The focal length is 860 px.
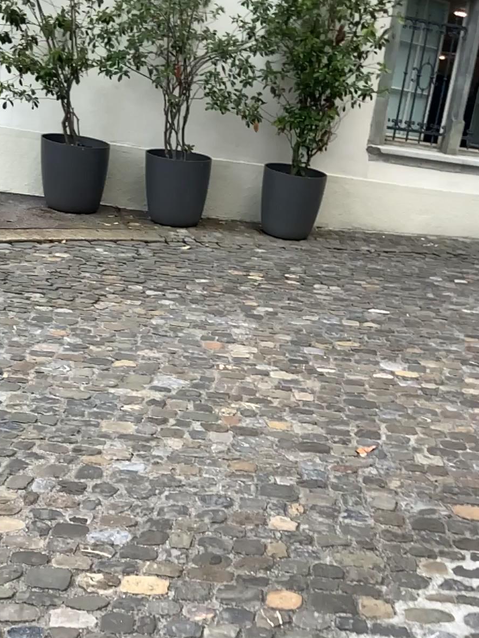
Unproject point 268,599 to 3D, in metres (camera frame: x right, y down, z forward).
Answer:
(0.08, 0.76, 2.25)

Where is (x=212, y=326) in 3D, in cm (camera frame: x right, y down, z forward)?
(-14, 4, 455)

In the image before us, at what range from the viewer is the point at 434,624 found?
2.20m

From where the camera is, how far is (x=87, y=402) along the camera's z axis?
11.2 ft

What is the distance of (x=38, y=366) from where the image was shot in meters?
3.75

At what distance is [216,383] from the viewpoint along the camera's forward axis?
3.78 meters

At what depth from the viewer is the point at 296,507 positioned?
277 centimetres

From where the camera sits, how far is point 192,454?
3074mm

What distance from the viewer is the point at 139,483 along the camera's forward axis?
284cm

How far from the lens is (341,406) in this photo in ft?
11.9

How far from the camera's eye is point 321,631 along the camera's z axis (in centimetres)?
213

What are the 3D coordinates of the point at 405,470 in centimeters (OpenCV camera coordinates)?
(61, 56, 310)
